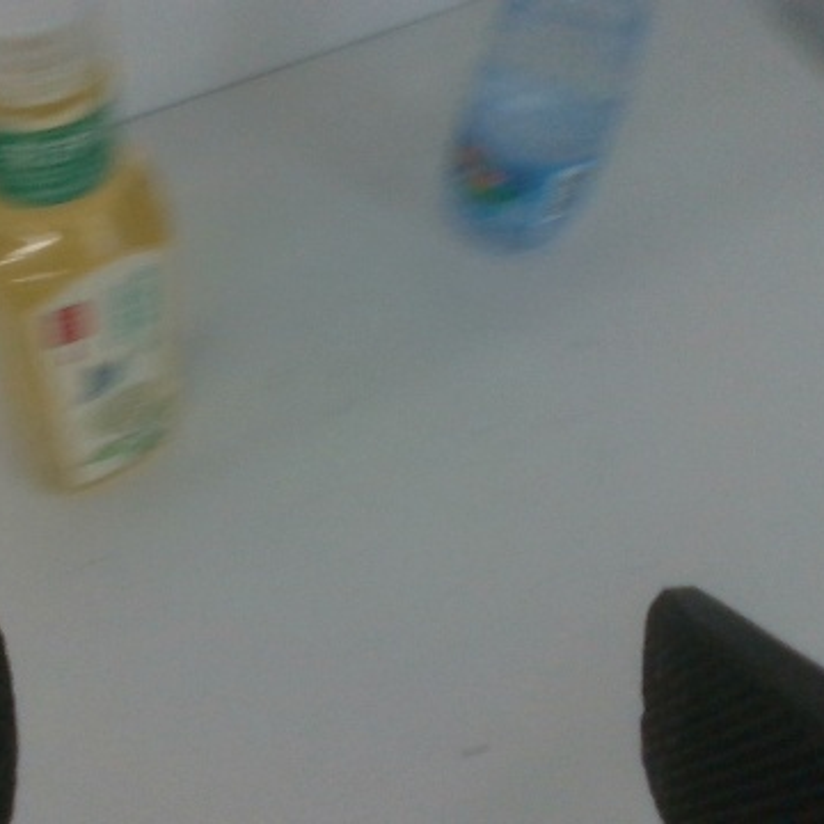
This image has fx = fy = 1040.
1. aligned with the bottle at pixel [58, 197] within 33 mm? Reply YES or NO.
NO
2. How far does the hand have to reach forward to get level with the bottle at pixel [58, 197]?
20 cm
